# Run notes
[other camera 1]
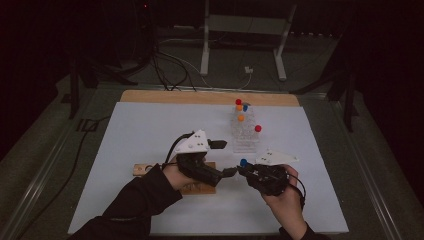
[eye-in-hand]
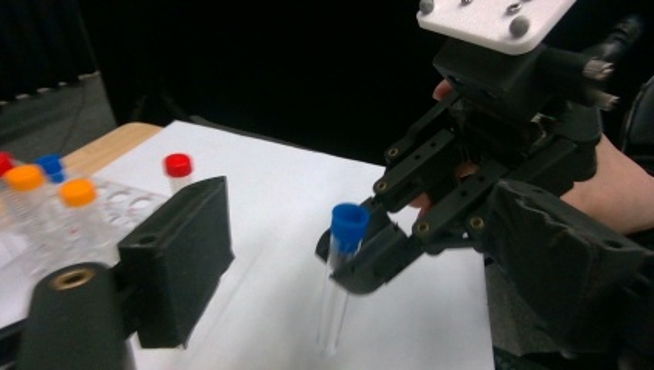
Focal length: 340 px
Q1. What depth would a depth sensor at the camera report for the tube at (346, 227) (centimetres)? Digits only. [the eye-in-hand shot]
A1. 14.9

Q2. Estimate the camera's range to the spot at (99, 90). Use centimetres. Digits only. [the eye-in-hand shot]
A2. 208.5

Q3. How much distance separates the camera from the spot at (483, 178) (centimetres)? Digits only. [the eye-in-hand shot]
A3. 15.3

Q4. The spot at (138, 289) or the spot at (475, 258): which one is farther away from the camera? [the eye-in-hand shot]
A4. spot at (475, 258)

